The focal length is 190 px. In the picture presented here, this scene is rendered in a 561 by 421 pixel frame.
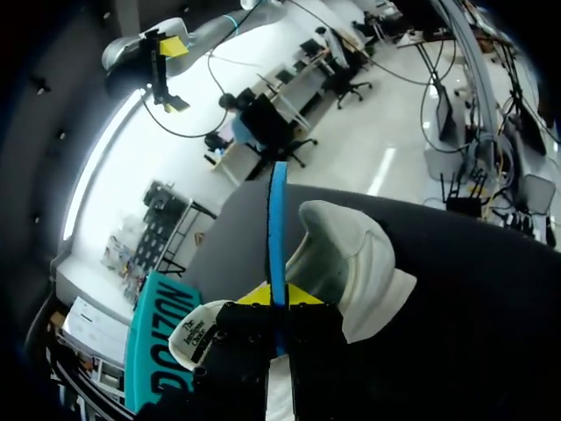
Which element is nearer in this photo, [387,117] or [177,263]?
[387,117]

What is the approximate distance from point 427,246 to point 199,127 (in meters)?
3.062

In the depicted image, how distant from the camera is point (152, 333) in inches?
8.64

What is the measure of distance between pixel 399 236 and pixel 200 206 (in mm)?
2836

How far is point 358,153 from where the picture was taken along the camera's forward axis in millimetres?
1517

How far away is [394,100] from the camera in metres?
1.484

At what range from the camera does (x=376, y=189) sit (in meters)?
1.176

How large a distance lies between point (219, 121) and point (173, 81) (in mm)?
1152

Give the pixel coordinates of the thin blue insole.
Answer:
(277, 219)

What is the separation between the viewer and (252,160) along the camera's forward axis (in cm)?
292.8

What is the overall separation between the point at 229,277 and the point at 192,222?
8.910ft

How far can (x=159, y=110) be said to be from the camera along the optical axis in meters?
2.086

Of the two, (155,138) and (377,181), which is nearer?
(377,181)

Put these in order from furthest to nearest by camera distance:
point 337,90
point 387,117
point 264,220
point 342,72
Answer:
point 337,90 → point 342,72 → point 387,117 → point 264,220

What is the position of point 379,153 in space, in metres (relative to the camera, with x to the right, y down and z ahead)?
(0.809, -0.507, 1.318)

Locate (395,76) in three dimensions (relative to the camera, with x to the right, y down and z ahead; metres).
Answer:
(1.621, -1.959, 1.678)

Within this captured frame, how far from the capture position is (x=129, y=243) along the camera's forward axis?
2061mm

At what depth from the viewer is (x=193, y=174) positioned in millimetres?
2583
